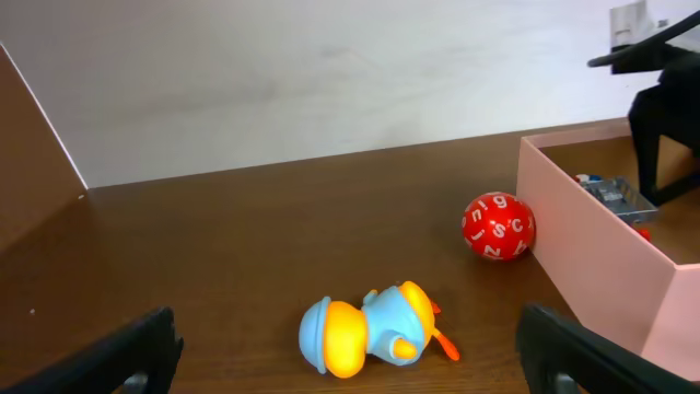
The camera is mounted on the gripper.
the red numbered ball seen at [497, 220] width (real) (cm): 6.2
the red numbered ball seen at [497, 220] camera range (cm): 31.8
